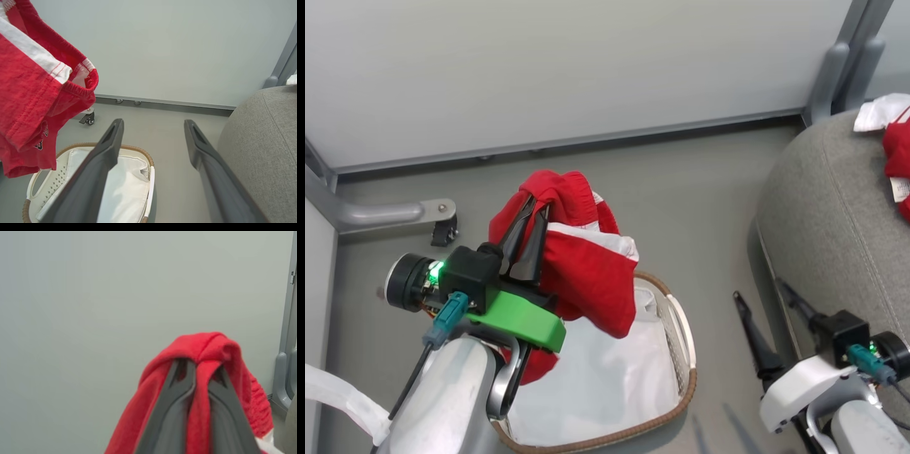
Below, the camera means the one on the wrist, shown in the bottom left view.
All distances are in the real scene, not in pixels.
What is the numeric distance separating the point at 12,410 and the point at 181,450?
1.876ft

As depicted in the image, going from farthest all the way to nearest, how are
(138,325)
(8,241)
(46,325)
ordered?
(138,325) → (46,325) → (8,241)

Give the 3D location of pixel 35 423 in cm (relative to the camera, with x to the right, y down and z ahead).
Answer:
(-24.2, 17.4, 57.5)

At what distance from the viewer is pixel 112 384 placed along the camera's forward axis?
599 mm

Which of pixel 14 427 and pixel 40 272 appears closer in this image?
pixel 40 272

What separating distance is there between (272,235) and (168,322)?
1.150 feet

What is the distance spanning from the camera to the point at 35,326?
500 millimetres

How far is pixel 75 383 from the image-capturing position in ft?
1.869

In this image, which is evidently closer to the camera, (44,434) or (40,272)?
(40,272)

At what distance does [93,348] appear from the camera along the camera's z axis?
552 mm

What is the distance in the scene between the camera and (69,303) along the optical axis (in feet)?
1.644

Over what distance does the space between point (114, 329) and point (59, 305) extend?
0.116 meters

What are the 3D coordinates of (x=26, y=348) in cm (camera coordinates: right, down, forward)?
(-23.0, 1.0, 51.0)

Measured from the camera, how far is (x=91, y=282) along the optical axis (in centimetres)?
49.8

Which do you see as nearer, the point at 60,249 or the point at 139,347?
the point at 60,249

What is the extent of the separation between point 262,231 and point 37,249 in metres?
0.499

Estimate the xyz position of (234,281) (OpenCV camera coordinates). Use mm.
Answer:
(219, -155, 597)

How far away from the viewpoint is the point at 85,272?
0.486 m

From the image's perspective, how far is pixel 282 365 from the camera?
0.746 meters

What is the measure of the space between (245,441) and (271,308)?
2.310ft

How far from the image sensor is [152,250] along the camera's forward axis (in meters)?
0.507

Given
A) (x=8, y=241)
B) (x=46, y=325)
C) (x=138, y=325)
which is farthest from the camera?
(x=138, y=325)

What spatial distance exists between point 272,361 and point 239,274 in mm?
333
